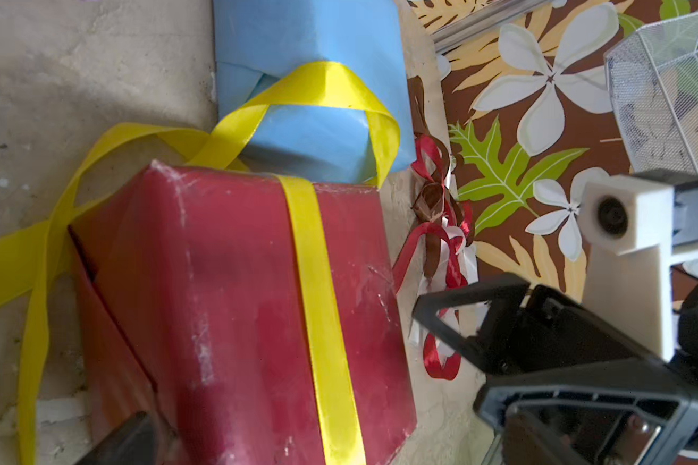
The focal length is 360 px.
After mirroring the image left-to-right, on which side of the gripper, right or left, would the yellow ribbon located at (x=3, y=269) sit? right
Which direction, right or left, in the camera's frame, would you tell someone to slide the gripper so it sits level with the yellow ribbon located at (x=3, y=269) side to side? left
